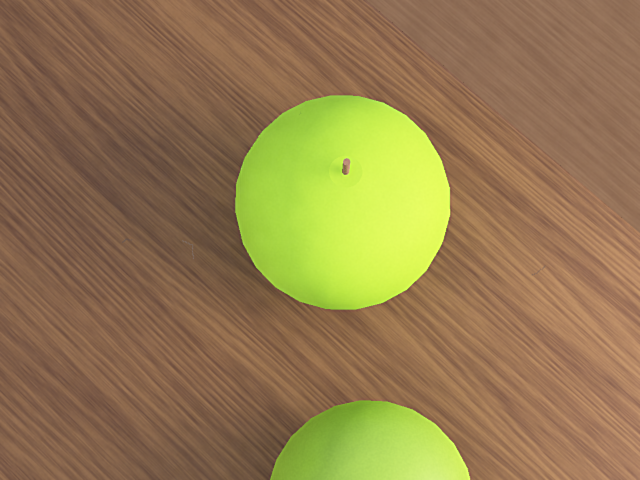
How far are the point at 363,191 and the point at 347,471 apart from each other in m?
0.092

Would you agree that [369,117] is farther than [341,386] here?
No

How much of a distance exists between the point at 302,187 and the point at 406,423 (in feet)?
0.284

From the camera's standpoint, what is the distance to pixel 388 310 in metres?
0.442

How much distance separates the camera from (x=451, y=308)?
0.443m

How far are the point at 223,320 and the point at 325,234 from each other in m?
0.080

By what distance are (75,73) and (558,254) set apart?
21.1cm

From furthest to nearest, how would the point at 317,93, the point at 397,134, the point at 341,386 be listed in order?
the point at 317,93
the point at 341,386
the point at 397,134

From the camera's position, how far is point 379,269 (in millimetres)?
387

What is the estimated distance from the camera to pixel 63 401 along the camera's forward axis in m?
0.432

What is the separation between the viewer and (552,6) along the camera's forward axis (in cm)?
114.4

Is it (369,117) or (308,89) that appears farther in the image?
(308,89)

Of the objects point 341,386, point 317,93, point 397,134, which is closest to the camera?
point 397,134

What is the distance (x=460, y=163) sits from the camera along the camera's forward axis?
458mm

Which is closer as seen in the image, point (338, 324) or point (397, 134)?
point (397, 134)

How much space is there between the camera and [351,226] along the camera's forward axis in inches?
14.92

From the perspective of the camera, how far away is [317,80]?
0.467 meters

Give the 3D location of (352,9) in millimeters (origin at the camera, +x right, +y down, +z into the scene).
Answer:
(14, -97, 476)

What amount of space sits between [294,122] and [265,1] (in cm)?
10.2

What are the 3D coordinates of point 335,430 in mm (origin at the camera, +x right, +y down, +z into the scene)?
(5, 63, 374)

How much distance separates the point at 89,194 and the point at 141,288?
45mm

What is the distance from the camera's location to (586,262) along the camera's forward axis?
1.471 ft

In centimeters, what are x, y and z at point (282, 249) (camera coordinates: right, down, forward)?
(-1.3, 0.3, 38.7)
